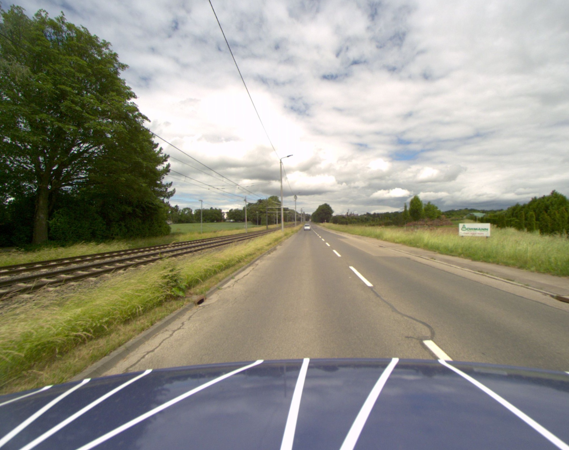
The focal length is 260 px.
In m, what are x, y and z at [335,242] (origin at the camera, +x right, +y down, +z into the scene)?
(4.46, 1.51, 21.89)

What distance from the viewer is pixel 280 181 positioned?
1163 inches

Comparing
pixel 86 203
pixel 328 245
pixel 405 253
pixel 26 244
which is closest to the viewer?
pixel 405 253

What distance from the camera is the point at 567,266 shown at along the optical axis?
6654 mm

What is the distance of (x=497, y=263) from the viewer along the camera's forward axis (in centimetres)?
885

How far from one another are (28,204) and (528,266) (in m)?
32.0

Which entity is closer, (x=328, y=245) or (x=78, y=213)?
(x=328, y=245)

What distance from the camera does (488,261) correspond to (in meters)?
9.43

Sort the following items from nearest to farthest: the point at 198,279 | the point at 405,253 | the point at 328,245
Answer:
the point at 198,279
the point at 405,253
the point at 328,245

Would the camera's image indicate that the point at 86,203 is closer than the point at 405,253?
No

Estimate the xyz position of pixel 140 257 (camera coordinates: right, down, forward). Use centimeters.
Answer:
(-796, 186, 1562)

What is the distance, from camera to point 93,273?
1102cm

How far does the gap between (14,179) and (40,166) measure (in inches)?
172

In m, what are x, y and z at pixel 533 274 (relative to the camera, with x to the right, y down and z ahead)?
(7.47, 1.47, 7.19)

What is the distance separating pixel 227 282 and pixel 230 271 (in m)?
1.57

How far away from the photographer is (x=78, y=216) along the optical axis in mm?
24629

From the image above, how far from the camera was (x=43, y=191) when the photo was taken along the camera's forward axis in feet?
73.3

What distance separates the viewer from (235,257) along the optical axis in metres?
9.07

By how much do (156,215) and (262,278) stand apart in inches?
1130

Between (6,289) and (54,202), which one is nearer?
(6,289)

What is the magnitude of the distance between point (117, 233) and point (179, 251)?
15380mm

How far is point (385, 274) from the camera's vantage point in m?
8.26

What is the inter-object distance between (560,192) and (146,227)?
6246 centimetres
